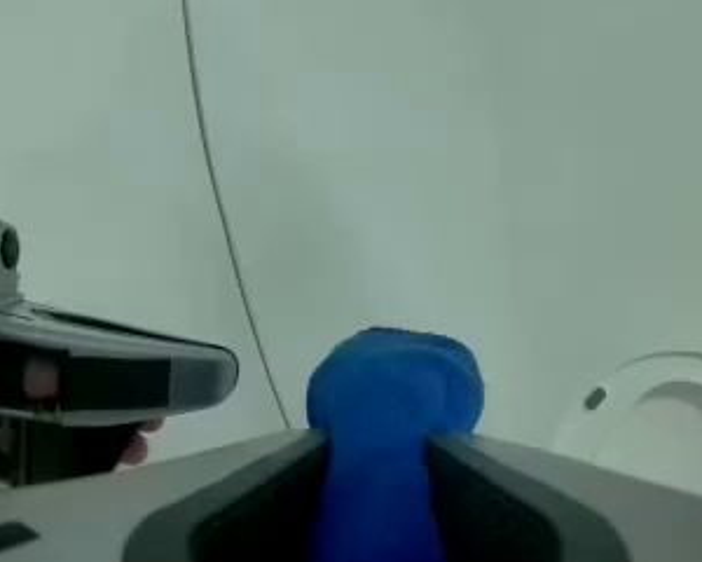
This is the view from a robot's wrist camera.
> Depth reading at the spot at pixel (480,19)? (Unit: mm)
820 mm
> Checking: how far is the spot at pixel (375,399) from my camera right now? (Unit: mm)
109 mm
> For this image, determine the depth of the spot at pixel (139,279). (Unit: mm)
552 mm
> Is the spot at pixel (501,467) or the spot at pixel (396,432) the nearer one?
the spot at pixel (501,467)
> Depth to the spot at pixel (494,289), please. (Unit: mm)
894 mm
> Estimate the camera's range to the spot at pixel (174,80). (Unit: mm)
536 mm
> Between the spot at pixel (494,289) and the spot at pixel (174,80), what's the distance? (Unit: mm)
868 mm
